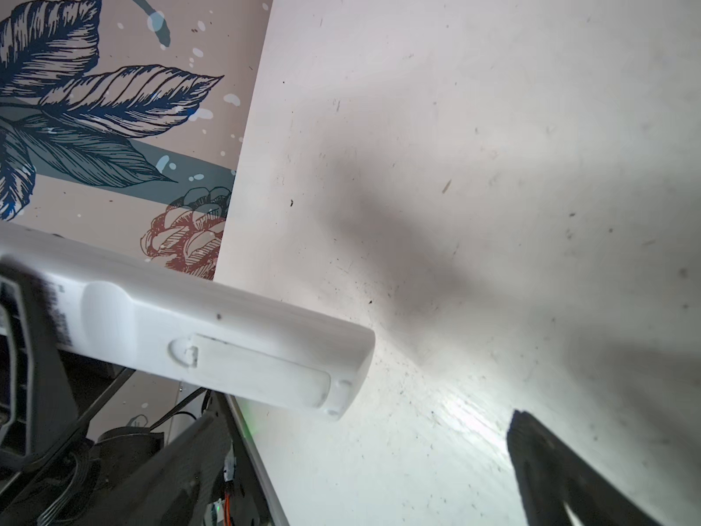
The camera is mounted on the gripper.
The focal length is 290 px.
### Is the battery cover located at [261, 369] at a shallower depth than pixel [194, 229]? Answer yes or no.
Yes

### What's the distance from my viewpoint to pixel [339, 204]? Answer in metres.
About 0.257 m

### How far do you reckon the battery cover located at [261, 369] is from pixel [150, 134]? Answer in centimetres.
About 51.8 cm

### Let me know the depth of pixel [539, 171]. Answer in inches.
About 5.2 in

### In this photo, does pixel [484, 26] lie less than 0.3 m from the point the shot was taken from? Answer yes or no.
Yes

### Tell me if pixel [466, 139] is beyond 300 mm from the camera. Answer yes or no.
No

